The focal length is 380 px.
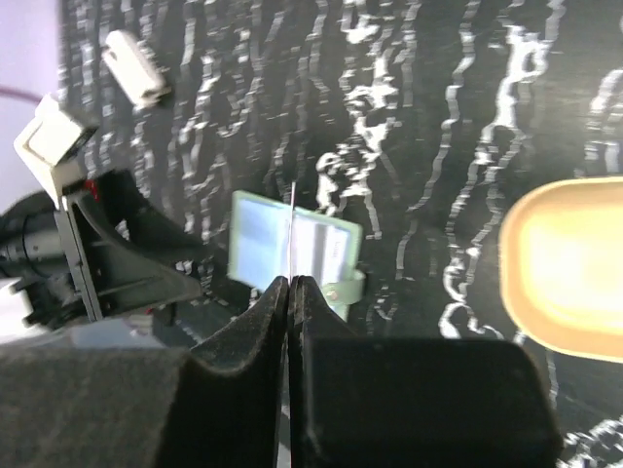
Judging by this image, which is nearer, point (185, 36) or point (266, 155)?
point (266, 155)

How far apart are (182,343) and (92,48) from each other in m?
0.457

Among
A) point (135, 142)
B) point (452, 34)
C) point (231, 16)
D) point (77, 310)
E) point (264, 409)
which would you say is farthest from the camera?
point (135, 142)

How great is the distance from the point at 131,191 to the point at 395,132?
10.05 inches

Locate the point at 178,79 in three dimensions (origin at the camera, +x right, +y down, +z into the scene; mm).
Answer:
(-161, -190, 458)

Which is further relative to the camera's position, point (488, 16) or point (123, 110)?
point (123, 110)

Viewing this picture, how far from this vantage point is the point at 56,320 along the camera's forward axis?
32.7 cm

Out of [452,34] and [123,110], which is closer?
[452,34]

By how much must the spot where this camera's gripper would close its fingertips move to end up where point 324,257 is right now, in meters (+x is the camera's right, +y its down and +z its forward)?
(0.020, 0.002, 0.212)

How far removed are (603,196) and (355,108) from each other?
0.189m

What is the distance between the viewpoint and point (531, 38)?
0.243 meters

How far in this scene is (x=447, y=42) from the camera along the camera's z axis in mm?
273

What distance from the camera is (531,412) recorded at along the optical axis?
30 mm

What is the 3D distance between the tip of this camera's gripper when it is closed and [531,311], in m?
0.186

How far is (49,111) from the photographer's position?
0.285 meters

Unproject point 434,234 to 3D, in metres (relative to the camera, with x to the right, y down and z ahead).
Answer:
(0.097, -0.003, 0.302)

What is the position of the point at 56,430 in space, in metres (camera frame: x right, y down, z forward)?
(-0.019, 0.015, 0.029)

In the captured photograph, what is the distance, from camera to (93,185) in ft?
1.089

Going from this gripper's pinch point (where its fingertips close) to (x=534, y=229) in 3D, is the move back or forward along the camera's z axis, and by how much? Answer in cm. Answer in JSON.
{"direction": "forward", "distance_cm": 10.6}

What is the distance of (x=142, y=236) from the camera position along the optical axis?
0.375 metres

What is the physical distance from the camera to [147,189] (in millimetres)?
538

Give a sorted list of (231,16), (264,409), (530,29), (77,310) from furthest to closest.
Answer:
(231,16)
(77,310)
(530,29)
(264,409)

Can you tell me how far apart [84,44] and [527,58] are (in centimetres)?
61.7

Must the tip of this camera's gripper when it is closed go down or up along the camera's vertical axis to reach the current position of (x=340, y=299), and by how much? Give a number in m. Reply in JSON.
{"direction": "down", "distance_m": 0.037}

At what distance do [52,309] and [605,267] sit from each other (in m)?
0.419

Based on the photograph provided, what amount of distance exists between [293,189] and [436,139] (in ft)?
0.481

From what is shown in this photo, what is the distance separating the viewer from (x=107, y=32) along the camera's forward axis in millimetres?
535
